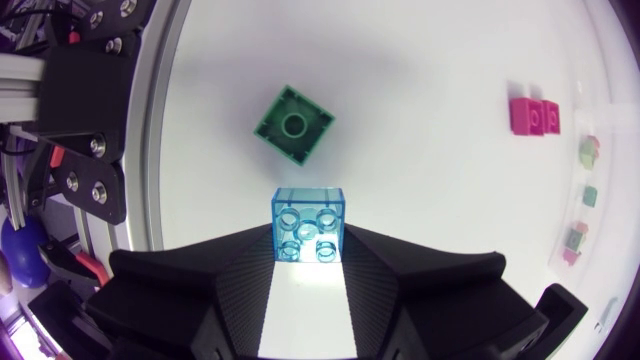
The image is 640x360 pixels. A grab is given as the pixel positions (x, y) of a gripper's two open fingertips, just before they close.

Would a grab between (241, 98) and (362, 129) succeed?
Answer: Yes

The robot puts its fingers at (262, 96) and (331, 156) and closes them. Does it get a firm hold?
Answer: Yes

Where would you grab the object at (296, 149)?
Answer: [[257, 101], [332, 153]]

